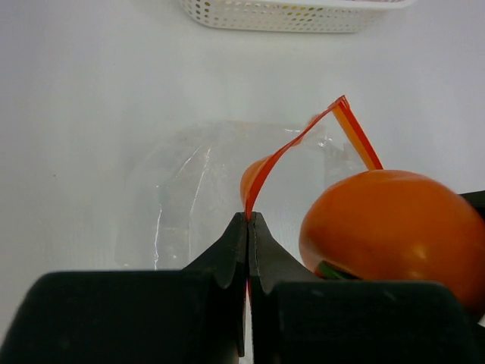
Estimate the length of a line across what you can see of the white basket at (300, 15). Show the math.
True size ≈ 26.0 cm
Edges: (190, 16), (381, 16)
Apparent size = 381 - 190 = 191 px
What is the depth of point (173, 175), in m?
0.34
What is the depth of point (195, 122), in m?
0.36
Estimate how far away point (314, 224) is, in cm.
12.5
